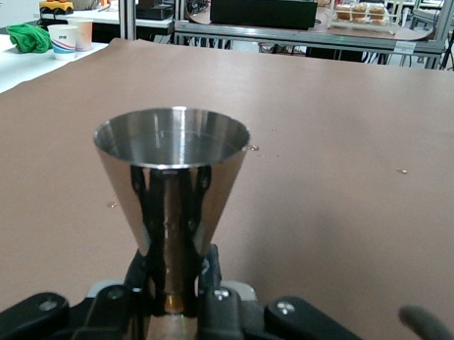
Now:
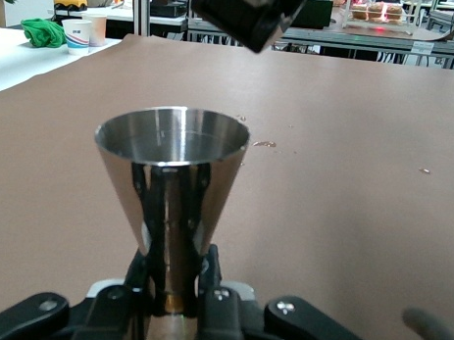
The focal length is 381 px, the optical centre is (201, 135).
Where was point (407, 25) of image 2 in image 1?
[390, 25]
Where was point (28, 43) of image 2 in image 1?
[14, 49]
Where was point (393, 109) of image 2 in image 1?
[374, 110]
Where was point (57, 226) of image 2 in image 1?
[45, 235]
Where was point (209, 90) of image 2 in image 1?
[195, 94]
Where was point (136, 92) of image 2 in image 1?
[123, 98]
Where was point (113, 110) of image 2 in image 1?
[100, 116]
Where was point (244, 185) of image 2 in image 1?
hidden
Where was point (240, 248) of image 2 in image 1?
[224, 251]
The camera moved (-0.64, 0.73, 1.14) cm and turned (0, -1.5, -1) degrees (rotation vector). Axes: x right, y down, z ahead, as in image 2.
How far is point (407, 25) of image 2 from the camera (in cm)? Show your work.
Match in image 1: (390, 25)
Lens distortion: small
With the camera's turn undone = (390, 25) rotated by (0, 1.5, 1) degrees = (405, 27)
Shift in x = 405 - 407 = -2 px, too small to triangulate
Estimated depth ≈ 181.3 cm
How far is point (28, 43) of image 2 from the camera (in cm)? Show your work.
Match in image 1: (14, 49)
Lens distortion: small
With the camera's turn undone = (14, 49) rotated by (0, 1.5, 1) degrees = (28, 47)
Shift in y = 47 - 43 = 4 px, too small to triangulate
Estimated depth ≈ 111.5 cm
